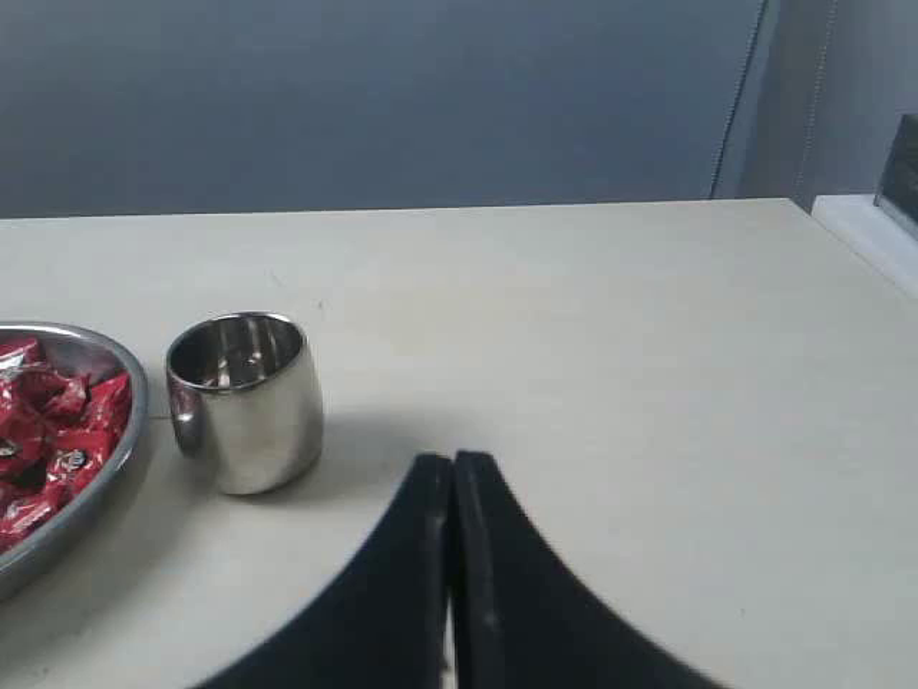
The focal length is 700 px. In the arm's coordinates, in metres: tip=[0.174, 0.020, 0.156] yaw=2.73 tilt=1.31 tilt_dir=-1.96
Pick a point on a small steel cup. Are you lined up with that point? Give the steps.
Small steel cup: pixel (240, 369)
Where the gripper would land if lowered vertically: below the picture
Error right in the picture ≈ -0.120 m
Error up in the picture ≈ 0.215 m
Picture right, in the arm's axes = (cos(yaw), sin(yaw)) = (cos(2.73), sin(2.73)) = (-0.916, 0.400)
Picture up, in the arm's axes = (-sin(yaw), cos(yaw)) = (-0.400, -0.916)
Move = error right × picture right + error up × picture up = -0.120 × (-0.916, 0.400) + 0.215 × (-0.400, -0.916) = (0.024, -0.245) m
Target = tip + move = (0.174, 0.020) + (0.024, -0.245) = (0.198, -0.225) m
Distance to move = √(0.024² + (-0.245)²) = 0.246 m
Lined up (within 0.02 m)? 0.246 ≥ 0.02, so no
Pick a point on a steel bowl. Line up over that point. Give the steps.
Steel bowl: pixel (75, 350)
Where the gripper would land if lowered vertically: below the picture
Error right in the picture ≈ -0.235 m
Error up in the picture ≈ 0.259 m
Picture right, in the arm's axes = (cos(yaw), sin(yaw)) = (cos(2.73), sin(2.73)) = (-0.916, 0.400)
Picture up, in the arm's axes = (-sin(yaw), cos(yaw)) = (-0.400, -0.916)
Move = error right × picture right + error up × picture up = -0.235 × (-0.916, 0.400) + 0.259 × (-0.400, -0.916) = (0.112, -0.331) m
Target = tip + move = (0.174, 0.020) + (0.112, -0.331) = (0.286, -0.311) m
Distance to move = √(0.112² + (-0.331)²) = 0.349 m
Lined up to begin with (within 0.02 m)? 0.349 ≥ 0.02, so no
